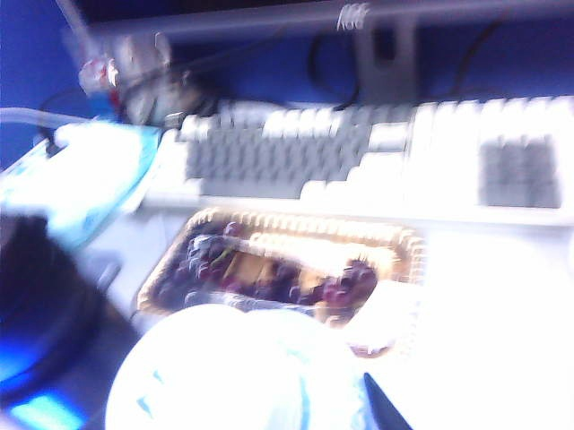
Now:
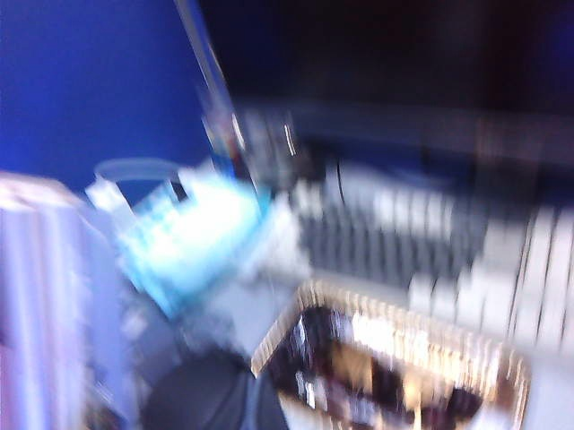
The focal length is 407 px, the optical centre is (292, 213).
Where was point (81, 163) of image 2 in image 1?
out of view
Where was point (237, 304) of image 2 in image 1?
[126, 246]
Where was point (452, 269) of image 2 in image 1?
[342, 170]
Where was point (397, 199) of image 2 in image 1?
[287, 114]
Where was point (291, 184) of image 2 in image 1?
[179, 122]
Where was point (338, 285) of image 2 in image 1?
[231, 209]
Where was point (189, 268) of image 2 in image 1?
[63, 215]
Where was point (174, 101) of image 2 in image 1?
[35, 48]
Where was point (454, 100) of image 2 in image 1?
out of view
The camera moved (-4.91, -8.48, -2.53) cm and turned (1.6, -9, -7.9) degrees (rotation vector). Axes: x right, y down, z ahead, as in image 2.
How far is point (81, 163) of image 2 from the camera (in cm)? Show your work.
Same point in image 1: out of view, so can't triangulate
Depth ≈ 61.4 cm
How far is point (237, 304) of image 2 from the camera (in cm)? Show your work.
Same point in image 1: (126, 246)
Lens distortion: small
Corrected for the turn = (126, 246) rotated by (-1.6, 9, 7.9) degrees = (193, 238)
Disparity in y = 238 − 304 = -66 px
Pixels from centre = 238 − 213 = 25 px
Depth = (focal length × move down − pixels from centre × move ahead) ÷ disparity = (407 × (-8.48) − 25 × (-2.53)) ÷ (-66) = (-3451.36 − (-63.25)) ÷ (-66) = -3388.11 ÷ (-66) = 51.3 cm
